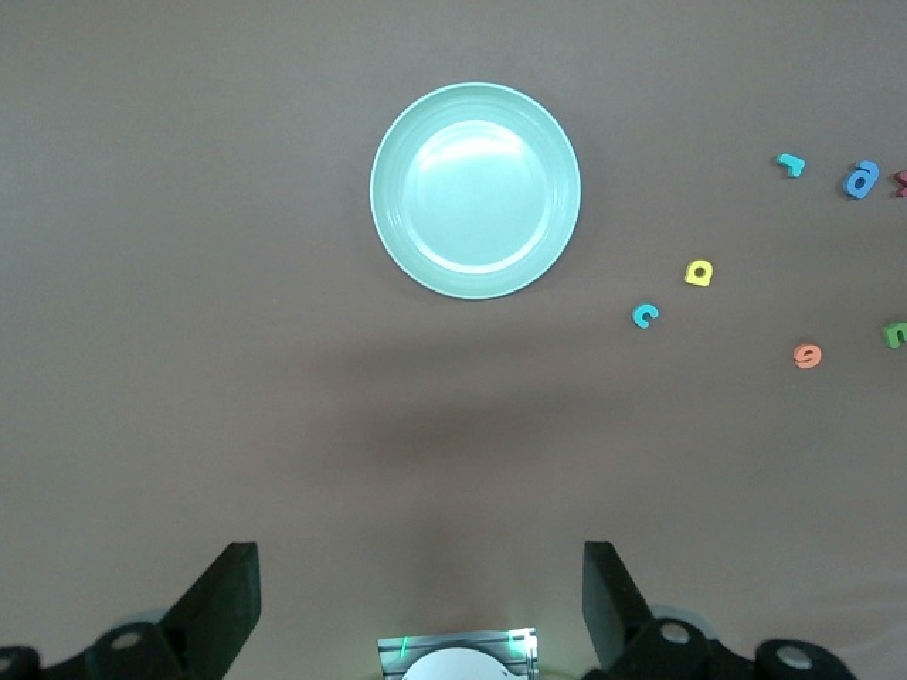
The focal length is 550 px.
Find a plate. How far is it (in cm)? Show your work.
Location: (476, 169)
Endpoints: (400, 115), (550, 265)
Apparent span = sqrt((550 - 400)**2 + (265 - 115)**2) = 212 px
Physical span ~ 19.8 cm
Depth = focal length * physical span / apparent span = 550 * 19.8 / 212 = 51.4 cm
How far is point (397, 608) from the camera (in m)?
0.657
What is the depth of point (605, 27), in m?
0.499
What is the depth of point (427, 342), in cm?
57.4
